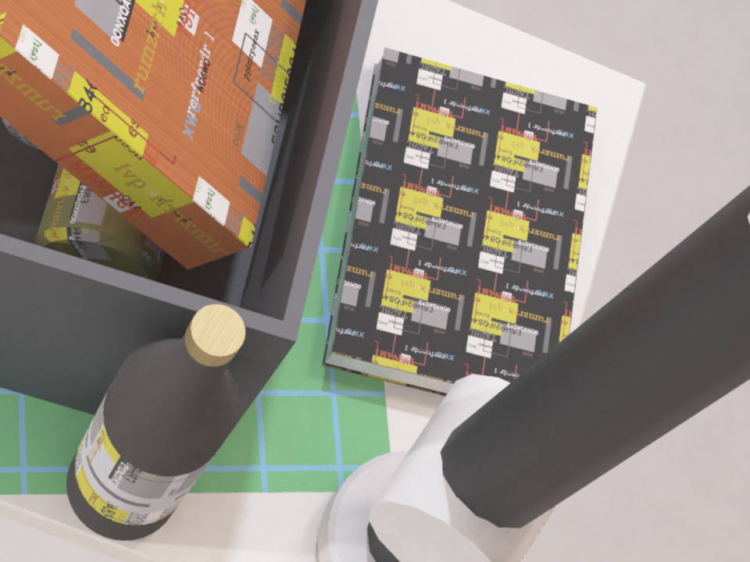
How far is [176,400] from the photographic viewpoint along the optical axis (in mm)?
1203

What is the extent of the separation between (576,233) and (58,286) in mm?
456

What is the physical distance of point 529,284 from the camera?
152.8 cm

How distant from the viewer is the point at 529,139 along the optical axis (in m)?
1.57

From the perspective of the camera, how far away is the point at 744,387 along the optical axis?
8.291 feet

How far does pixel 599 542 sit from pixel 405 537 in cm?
113.4

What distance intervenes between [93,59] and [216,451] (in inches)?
9.58

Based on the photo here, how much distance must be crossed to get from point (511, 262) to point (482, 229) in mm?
32

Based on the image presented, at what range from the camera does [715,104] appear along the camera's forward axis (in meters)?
2.67

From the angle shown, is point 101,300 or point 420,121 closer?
point 101,300

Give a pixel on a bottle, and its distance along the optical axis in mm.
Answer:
(158, 428), 1220 mm

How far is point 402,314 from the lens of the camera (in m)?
1.49

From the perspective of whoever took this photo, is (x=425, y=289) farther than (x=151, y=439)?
Yes

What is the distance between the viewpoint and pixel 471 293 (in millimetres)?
1512

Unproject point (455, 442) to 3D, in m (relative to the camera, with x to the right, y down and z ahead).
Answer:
(0.047, 0.096, 1.257)

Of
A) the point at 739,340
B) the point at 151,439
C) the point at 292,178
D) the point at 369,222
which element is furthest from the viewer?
the point at 369,222

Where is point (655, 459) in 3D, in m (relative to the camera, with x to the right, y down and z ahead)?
(0.326, 0.207, 2.459)

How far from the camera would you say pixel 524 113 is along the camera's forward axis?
1580 mm
